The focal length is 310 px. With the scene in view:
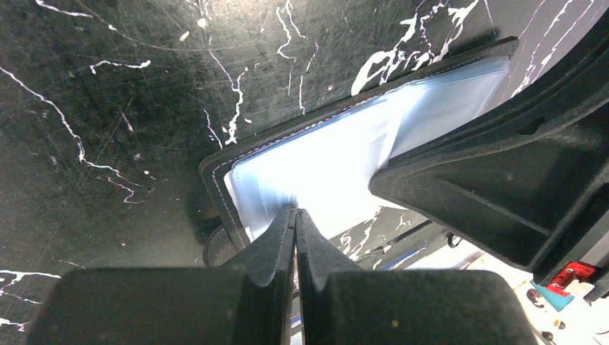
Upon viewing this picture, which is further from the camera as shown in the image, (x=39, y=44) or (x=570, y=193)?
(x=570, y=193)

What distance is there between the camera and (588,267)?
4.48 inches

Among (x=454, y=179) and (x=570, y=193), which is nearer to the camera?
(x=570, y=193)

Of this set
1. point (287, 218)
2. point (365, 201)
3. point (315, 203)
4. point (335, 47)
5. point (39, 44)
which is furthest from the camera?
point (365, 201)

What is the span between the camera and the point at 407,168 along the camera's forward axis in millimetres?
152

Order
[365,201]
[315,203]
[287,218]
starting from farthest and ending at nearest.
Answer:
[365,201] → [315,203] → [287,218]

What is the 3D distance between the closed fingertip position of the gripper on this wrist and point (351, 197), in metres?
0.039

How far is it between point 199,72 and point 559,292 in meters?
0.159

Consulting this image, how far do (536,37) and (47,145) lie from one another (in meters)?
0.222

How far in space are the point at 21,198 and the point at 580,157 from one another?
0.180m

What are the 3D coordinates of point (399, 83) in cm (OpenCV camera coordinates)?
(4.3, -3.9, 13.1)

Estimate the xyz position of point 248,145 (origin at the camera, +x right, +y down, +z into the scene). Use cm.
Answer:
(-1.8, -1.1, 11.3)

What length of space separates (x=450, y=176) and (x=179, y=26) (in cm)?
12.7

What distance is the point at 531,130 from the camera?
0.110 m

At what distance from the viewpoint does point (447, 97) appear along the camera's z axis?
14.9cm

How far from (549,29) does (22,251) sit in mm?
258

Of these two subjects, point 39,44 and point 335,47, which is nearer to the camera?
point 39,44

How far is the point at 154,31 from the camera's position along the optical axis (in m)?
0.073

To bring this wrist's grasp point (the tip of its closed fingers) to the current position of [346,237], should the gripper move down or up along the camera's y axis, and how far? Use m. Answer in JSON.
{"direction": "down", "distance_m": 0.030}

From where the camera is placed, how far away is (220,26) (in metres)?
0.080

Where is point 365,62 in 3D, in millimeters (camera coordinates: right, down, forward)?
(25, -42, 115)

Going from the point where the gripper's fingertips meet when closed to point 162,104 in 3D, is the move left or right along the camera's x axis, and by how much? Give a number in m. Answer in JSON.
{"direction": "left", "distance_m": 0.036}

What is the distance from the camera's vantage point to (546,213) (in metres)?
0.124

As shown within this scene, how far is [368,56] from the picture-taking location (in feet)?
0.372

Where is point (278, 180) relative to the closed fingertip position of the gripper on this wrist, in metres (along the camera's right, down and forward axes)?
(-0.006, -0.016, -0.020)

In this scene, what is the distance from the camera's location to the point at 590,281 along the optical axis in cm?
11.5

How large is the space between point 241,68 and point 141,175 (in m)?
0.047
